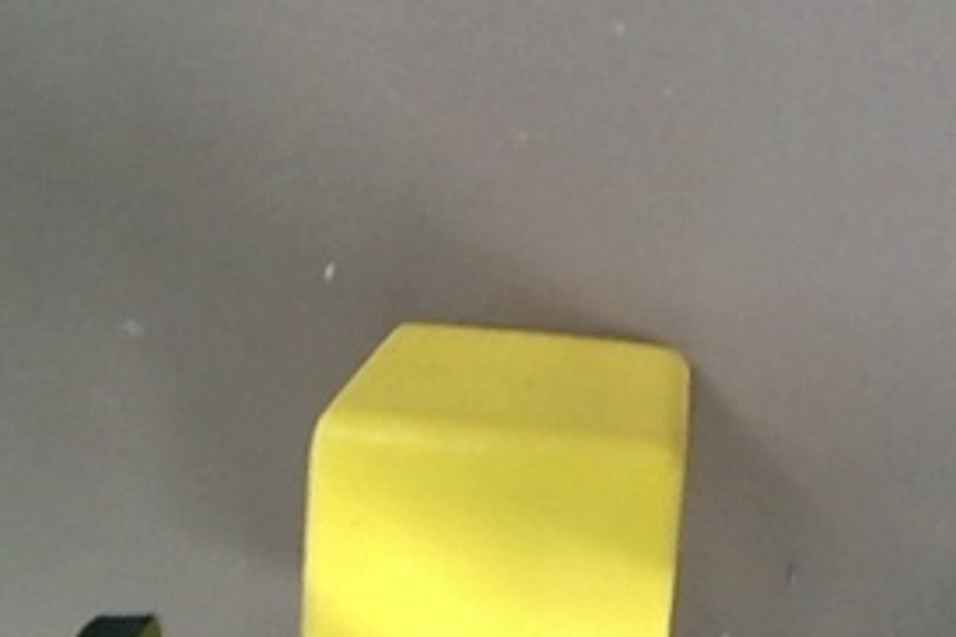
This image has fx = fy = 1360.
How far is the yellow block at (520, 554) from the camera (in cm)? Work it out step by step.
Physical size: about 4.6 cm
Edges: (311, 534), (673, 570)
Size in pixels = sqrt((673 - 311)^2 + (570 - 534)^2) = 364 px
Distance from the camera = focal length * physical size / size in pixels = 1360 * 4.6 / 364 = 17.2 cm
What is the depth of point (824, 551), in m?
0.227
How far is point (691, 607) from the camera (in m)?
0.229
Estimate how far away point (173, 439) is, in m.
0.227
